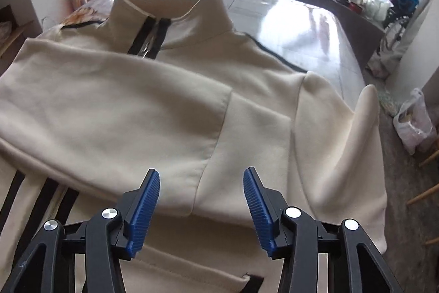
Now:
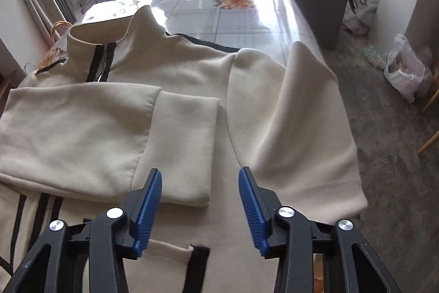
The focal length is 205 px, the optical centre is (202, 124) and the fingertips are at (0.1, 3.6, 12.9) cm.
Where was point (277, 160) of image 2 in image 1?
[339, 197]
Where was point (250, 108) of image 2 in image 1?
[316, 137]
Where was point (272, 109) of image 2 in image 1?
[333, 144]
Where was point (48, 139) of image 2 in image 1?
[67, 110]
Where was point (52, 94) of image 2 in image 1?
[81, 57]
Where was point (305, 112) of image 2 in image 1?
[360, 154]
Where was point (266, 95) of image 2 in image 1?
[329, 128]
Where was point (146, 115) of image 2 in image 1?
[218, 116]
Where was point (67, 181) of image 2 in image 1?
[93, 173]
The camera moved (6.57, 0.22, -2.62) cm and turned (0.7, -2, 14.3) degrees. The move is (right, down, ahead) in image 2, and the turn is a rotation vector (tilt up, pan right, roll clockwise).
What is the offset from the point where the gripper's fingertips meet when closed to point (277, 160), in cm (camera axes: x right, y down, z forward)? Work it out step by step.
In image 1: (339, 197)
Lens distortion: too large to triangulate
Depth ≈ 15.4 cm
Right of the camera ≈ 6.0 cm
Down from the camera ≈ 2.8 cm
From the fingertips = (right, down, depth) - fingertips = (6.0, 2.8, 15.4) - (0.1, 3.6, 12.9) = (5.9, -0.8, 2.5) cm
Between the fingers? no
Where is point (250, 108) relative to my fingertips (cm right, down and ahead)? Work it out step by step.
In image 1: (316, 137)
Lens distortion: too large to triangulate
Depth ≈ 18.6 cm
Right of the camera ≈ 4.5 cm
Down from the camera ≈ -1.5 cm
From the fingertips = (right, down, depth) - fingertips = (4.5, -1.5, 18.6) - (0.1, 3.6, 12.9) = (4.4, -5.1, 5.7) cm
Between the fingers? no
